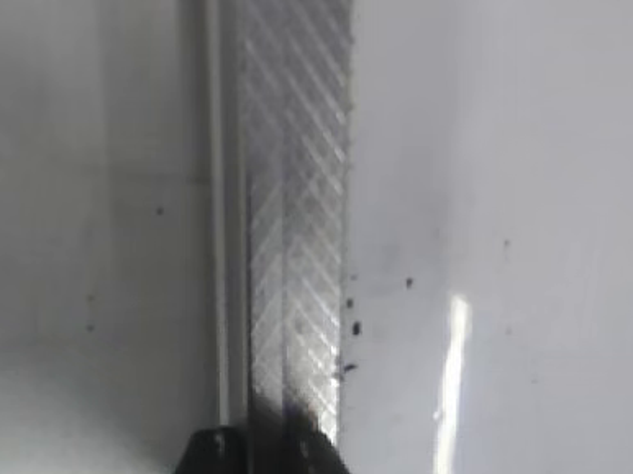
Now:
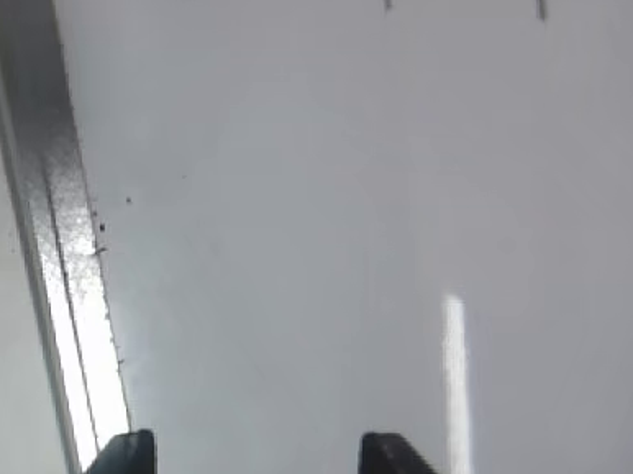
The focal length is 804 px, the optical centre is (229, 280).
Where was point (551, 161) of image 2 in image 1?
out of view
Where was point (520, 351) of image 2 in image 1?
out of view
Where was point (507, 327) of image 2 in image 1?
out of view
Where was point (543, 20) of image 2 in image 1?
out of view
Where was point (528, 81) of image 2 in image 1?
out of view
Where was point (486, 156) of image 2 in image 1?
out of view
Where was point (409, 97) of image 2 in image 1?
out of view
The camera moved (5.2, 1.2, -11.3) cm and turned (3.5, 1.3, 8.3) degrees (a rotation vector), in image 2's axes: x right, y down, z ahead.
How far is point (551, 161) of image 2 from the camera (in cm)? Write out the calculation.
In image 1: out of view, so can't triangulate
Depth by eye: about 29.2 cm
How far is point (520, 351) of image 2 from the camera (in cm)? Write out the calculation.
In image 1: out of view, so can't triangulate
Depth by eye: about 30.2 cm
